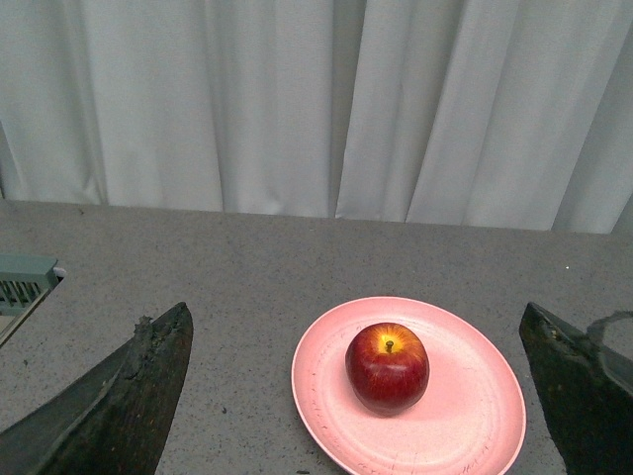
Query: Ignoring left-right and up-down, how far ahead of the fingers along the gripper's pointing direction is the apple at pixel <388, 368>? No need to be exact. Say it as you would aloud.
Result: one hundred sixty-five millimetres
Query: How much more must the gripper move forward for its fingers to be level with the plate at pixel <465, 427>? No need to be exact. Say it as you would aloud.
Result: one hundred fifty-six millimetres
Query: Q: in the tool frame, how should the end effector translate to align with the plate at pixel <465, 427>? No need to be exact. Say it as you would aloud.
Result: one hundred thirty-two millimetres right, two hundred seventy-one millimetres down
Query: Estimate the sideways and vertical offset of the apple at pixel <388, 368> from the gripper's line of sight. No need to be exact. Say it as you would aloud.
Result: fifty-four millimetres right, two hundred millimetres down
